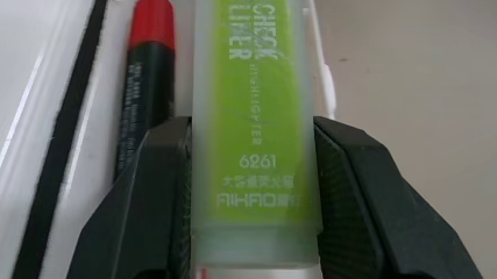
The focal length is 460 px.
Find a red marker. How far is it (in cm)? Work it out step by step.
Location: (147, 72)
Edges: (124, 84), (172, 89)
Apparent span = sqrt((172 - 124)^2 + (89 - 84)^2) = 48 px
Actual span: about 1.6 cm
Depth = focal length * actual span / apparent span = 460 * 1.6 / 48 = 15.3 cm
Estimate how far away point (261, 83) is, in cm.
9.0
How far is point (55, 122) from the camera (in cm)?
14.7
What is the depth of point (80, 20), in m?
0.176
